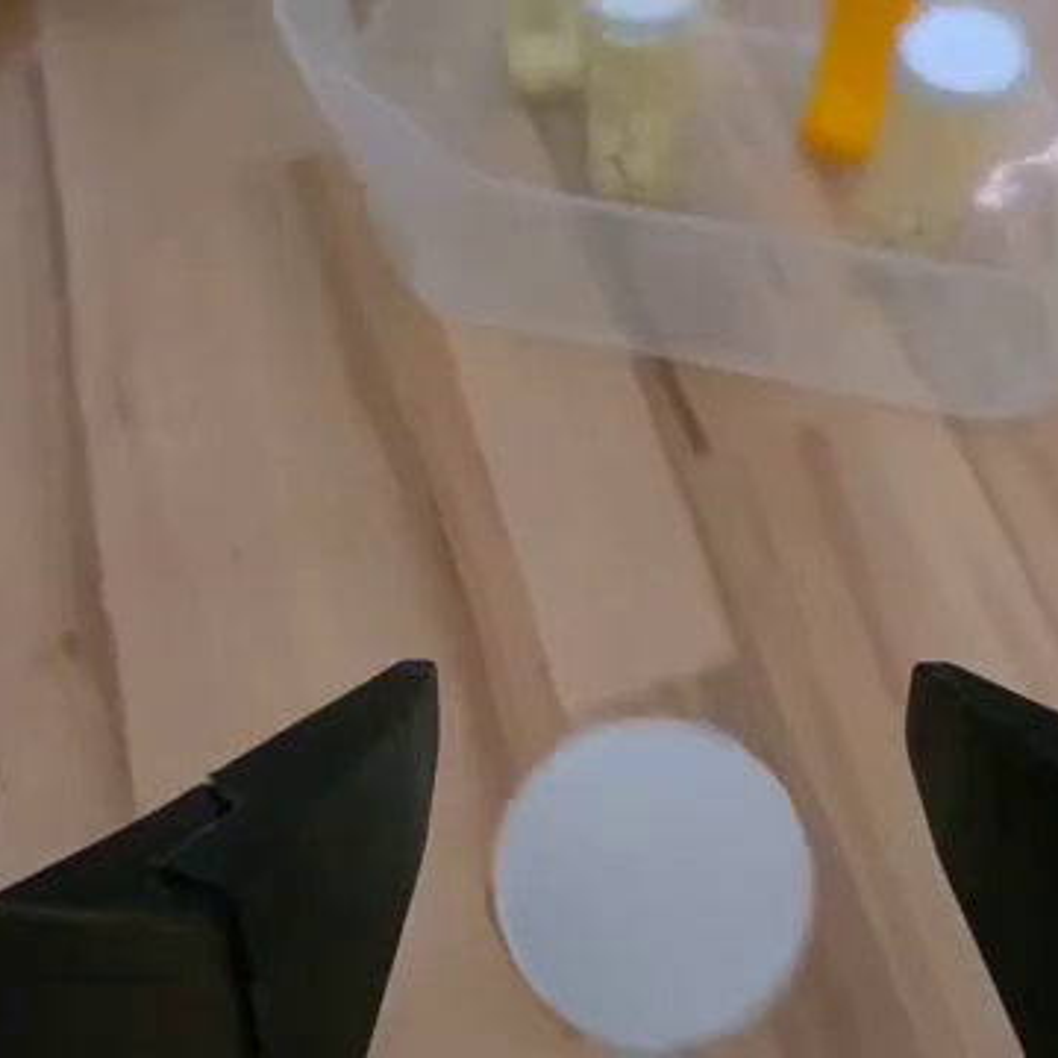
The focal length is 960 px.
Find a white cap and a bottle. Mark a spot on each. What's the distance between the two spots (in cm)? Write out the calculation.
White cap: pixel (965, 57), depth ≈ 20.6 cm
Bottle: pixel (639, 101), depth ≈ 23.5 cm
Offset across the image ≈ 6.9 cm
Depth offset = 23.5 − 20.6 = 2.9 cm
Total distance = √(offset across the image² + depth offset²) = √(6.9² + 2.9²) = 7.5 cm
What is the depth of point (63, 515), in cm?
23.4
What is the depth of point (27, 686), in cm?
21.7
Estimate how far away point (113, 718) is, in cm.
21.4
